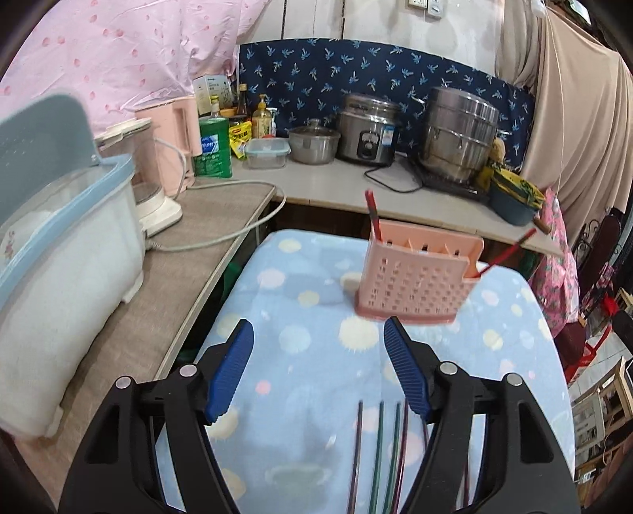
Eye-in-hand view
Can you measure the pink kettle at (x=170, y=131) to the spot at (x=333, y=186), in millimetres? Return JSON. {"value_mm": 464}
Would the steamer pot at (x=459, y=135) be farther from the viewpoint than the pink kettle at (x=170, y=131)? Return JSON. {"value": true}
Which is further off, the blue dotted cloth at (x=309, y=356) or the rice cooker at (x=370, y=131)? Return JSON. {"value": "rice cooker"}
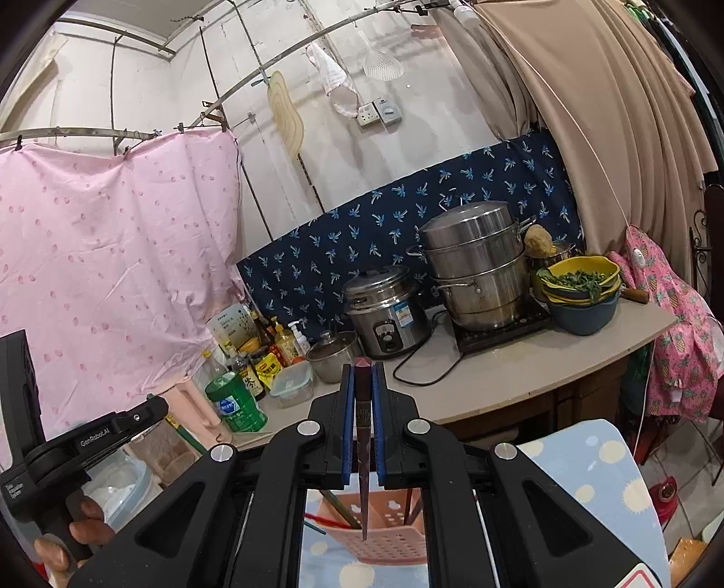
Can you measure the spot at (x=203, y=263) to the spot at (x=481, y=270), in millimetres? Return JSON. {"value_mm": 987}
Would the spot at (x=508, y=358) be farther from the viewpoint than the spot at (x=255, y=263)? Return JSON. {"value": false}
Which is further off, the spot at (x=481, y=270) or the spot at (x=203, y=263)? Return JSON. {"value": "spot at (x=203, y=263)"}
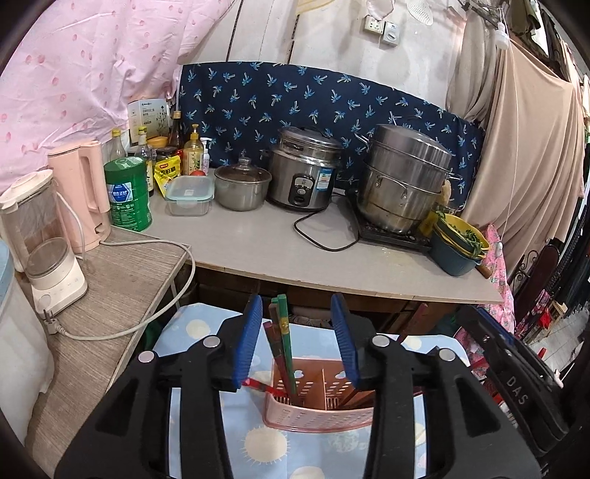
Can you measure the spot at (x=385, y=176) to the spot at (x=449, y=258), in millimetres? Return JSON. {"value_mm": 347}
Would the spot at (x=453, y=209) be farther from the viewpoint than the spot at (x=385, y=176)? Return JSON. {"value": true}
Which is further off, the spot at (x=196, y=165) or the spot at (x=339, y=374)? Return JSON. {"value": "spot at (x=196, y=165)"}
